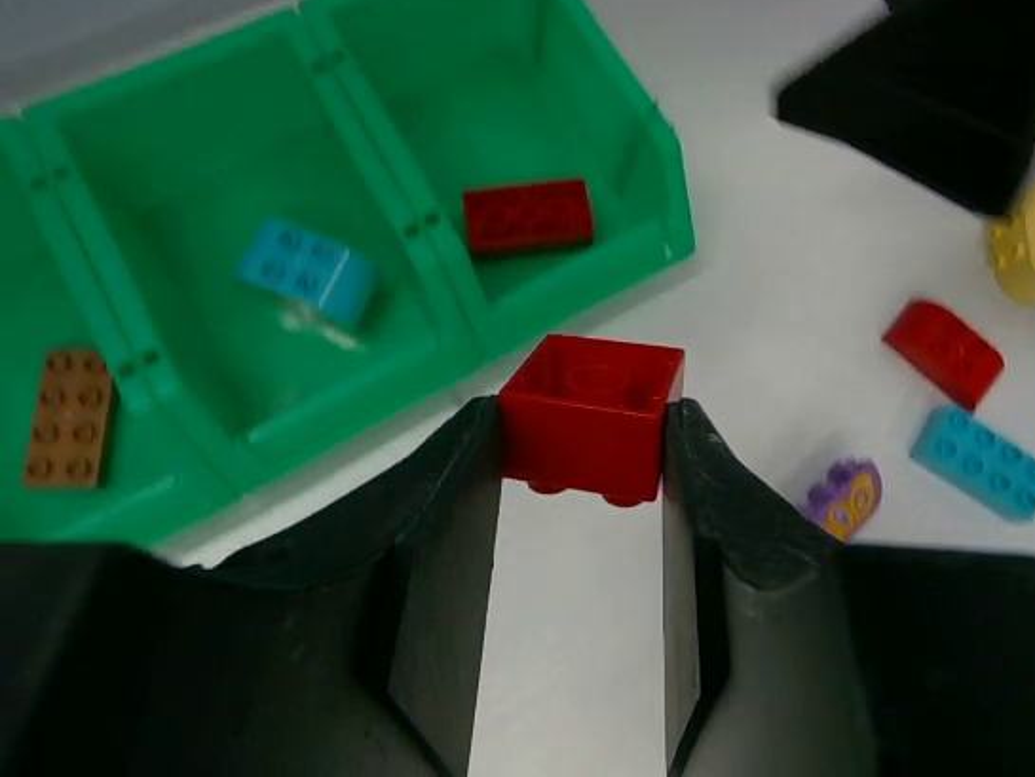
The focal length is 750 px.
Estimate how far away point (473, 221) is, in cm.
37.2
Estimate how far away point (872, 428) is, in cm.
39.2
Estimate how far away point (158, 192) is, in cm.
36.4
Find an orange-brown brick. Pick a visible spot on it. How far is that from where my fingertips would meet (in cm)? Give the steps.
Where the fingertips would meet: pixel (572, 417), depth: about 14.9 cm
Orange-brown brick: pixel (65, 458), depth: about 32.9 cm
Forward = object depth - fingertip depth = 32.9 - 14.9 = 18.0 cm
Right of the fingertips: about -23.4 cm
Down from the fingertips: about 3.9 cm
Total distance = sqrt(forward^2 + right^2 + down^2) = sqrt(18.0^2 + (-23.4)^2 + 3.9^2) = 29.8 cm
